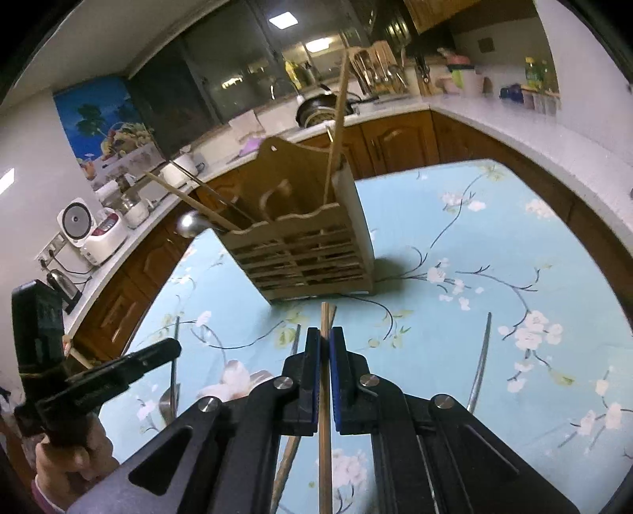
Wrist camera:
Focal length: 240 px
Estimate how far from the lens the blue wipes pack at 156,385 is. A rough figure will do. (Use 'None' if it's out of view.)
None
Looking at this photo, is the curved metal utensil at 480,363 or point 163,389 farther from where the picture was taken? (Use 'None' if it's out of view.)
point 163,389
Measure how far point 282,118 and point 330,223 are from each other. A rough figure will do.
149 cm
